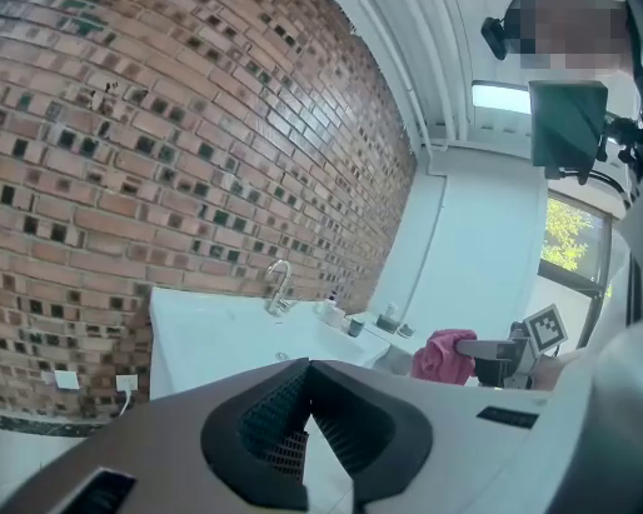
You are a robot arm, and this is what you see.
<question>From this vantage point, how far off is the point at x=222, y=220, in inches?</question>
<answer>24.0 in.</answer>
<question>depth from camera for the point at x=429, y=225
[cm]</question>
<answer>178.4 cm.</answer>
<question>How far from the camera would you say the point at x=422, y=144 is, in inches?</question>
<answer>76.3 in.</answer>
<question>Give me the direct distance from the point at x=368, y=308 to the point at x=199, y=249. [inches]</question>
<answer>69.3 in.</answer>
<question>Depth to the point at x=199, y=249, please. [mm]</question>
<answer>578 mm.</answer>
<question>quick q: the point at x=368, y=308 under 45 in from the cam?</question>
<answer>No.</answer>
